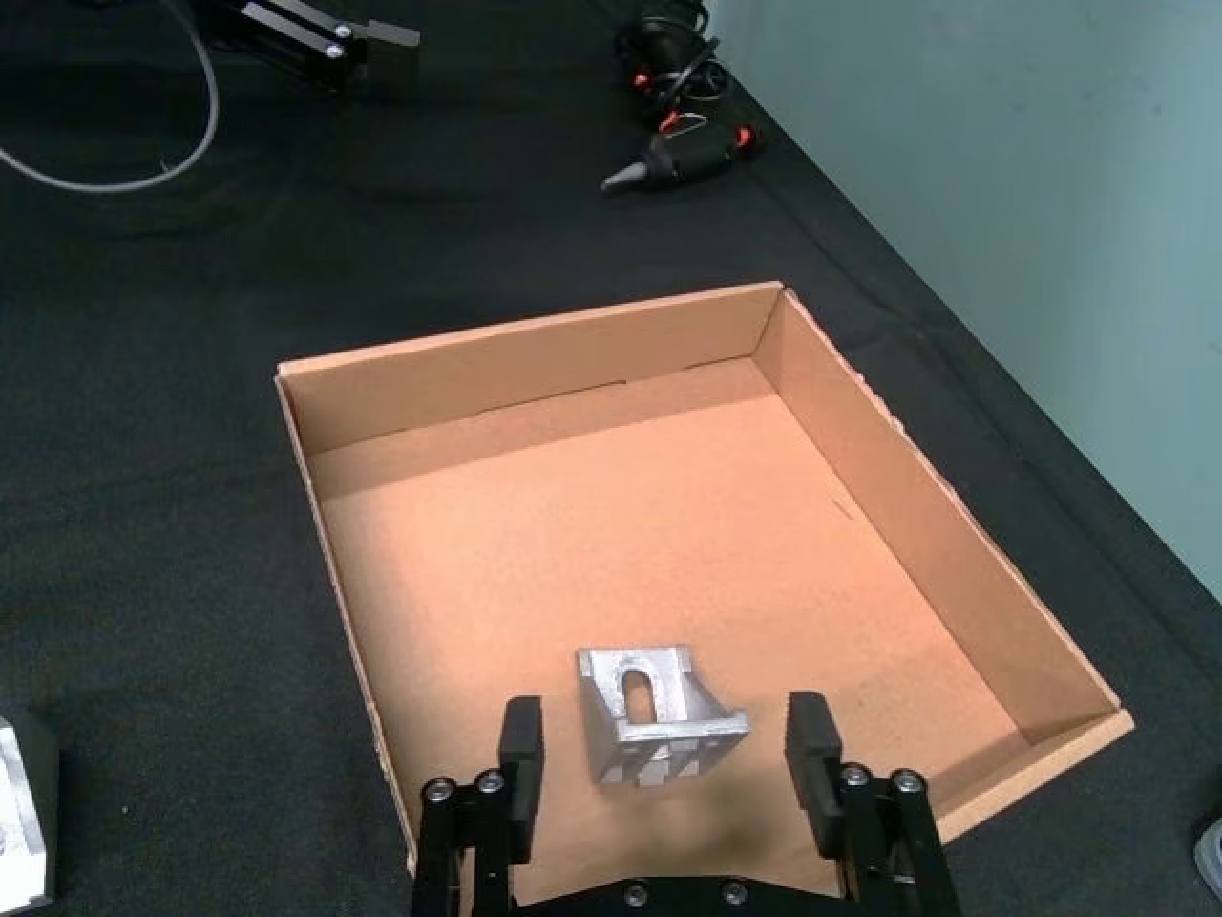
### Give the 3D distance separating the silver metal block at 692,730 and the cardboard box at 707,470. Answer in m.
Approximately 0.129 m

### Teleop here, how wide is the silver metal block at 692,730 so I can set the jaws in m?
Approximately 0.042 m

